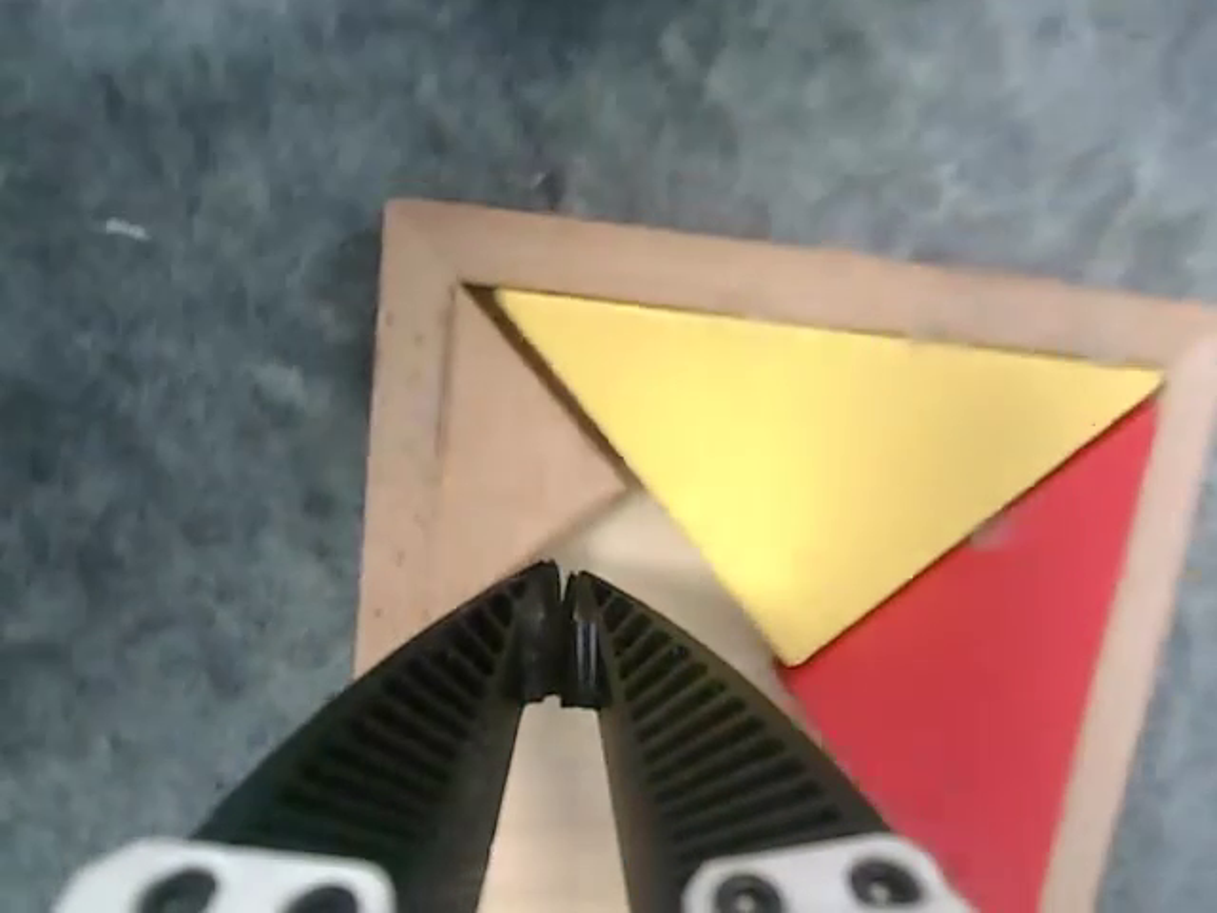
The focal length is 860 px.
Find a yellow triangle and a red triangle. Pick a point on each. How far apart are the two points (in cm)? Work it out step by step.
Yellow triangle: pixel (822, 461), depth ≈ 12.8 cm
Red triangle: pixel (947, 702), depth ≈ 13.7 cm
Difference in the image plane ≈ 4.5 cm
Depth difference = 13.7 - 12.8 = 0.9 cm
Total distance = sqrt(difference in the image plane^2 + depth difference^2) = sqrt(4.5^2 + 0.9^2) = 4.6 cm
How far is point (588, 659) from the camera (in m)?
0.113
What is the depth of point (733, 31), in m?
0.117
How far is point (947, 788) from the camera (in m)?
0.140
